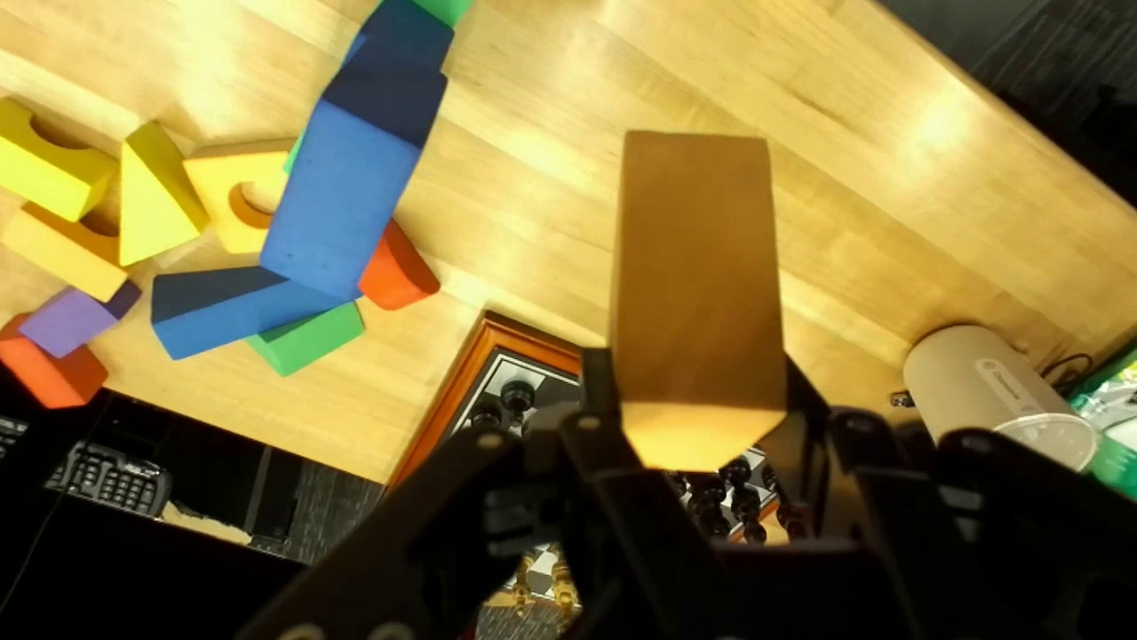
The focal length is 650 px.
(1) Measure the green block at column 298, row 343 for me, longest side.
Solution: ~7.9 centimeters.
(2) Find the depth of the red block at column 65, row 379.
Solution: ~52.4 centimeters.
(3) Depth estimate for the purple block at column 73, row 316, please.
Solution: ~48.7 centimeters.
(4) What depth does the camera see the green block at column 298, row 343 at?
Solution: ~50.7 centimeters.
